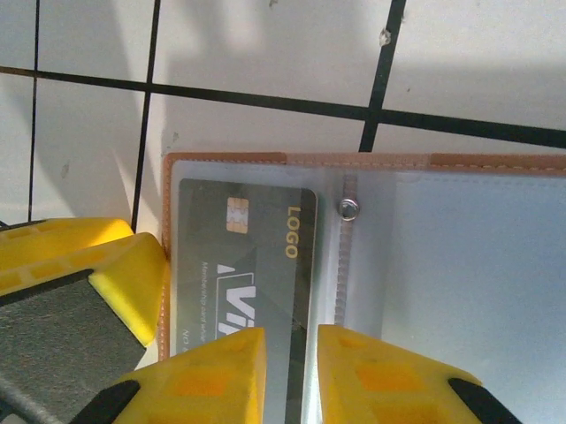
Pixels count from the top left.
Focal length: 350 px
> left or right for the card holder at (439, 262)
Right.
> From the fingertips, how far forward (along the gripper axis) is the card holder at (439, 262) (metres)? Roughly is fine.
0.01 metres.
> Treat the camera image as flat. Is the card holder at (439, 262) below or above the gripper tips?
Above.
